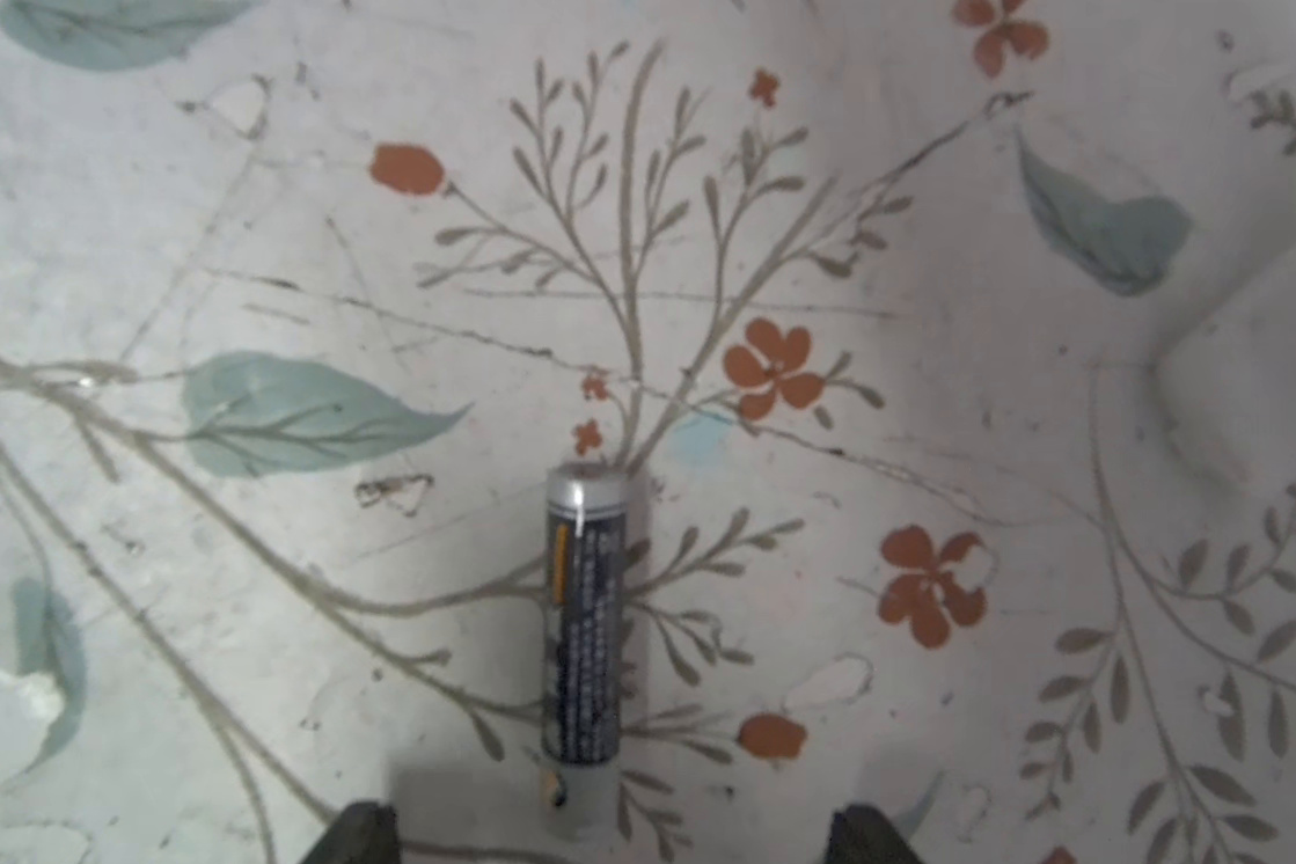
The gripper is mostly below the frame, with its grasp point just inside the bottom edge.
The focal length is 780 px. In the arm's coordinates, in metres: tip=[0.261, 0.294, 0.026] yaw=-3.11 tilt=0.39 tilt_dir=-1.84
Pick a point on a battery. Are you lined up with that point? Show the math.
Battery: at (586, 491)
Where the gripper would land: (596, 813)
Error right in the image ≈ -0.001 m
Error up in the image ≈ 0.041 m
Image right, in the arm's axes = (cos(yaw), sin(yaw)) = (cos(-3.11), sin(-3.11)) = (-1.000, -0.032)
Image up, in the arm's axes = (-sin(yaw), cos(yaw)) = (0.032, -1.000)
Move = error right · image right + error up · image up = -0.001 · (-1.000, -0.032) + 0.041 · (0.032, -1.000) = (0.002, -0.041) m
Goal = tip + move = (0.261, 0.294) + (0.002, -0.041) = (0.263, 0.253) m
Length of the move = √(0.002² + (-0.041)²) = 0.041 m
Lined up (within 0.02 m)? 0.041 ≥ 0.02, so no
